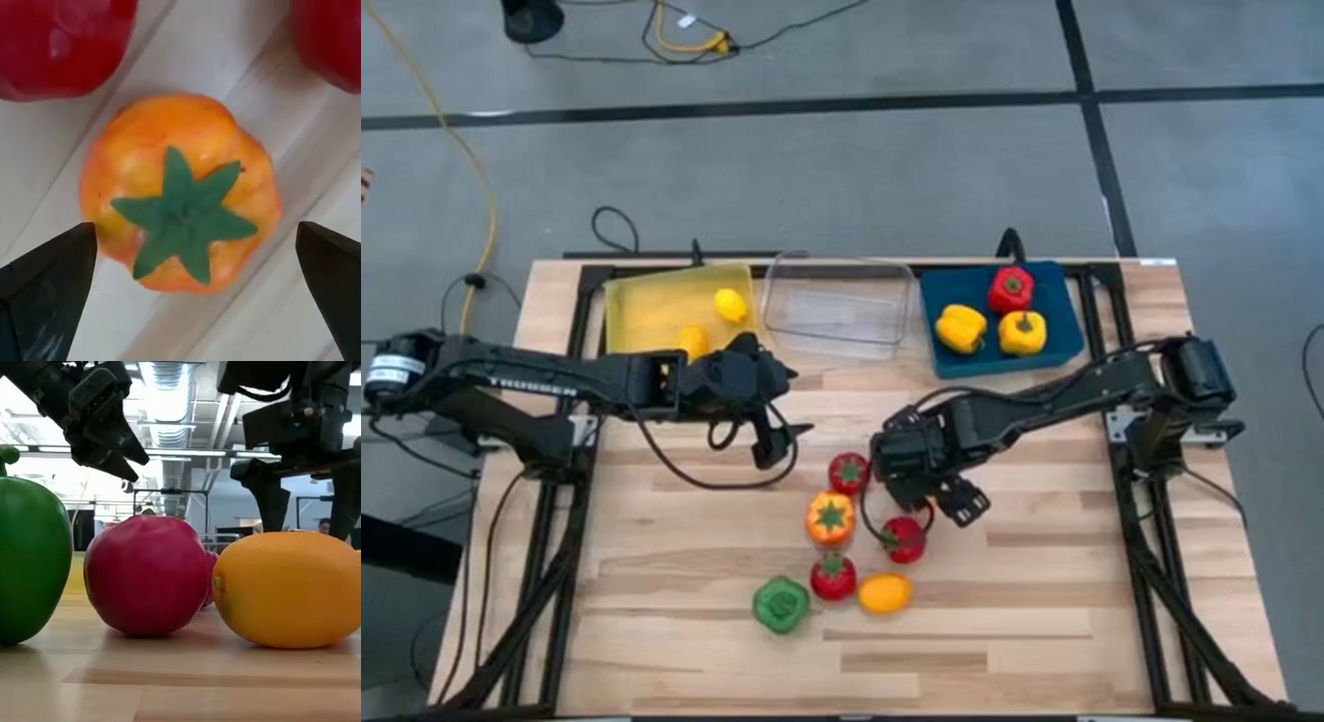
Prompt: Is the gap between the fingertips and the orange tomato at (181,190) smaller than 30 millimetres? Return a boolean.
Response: true

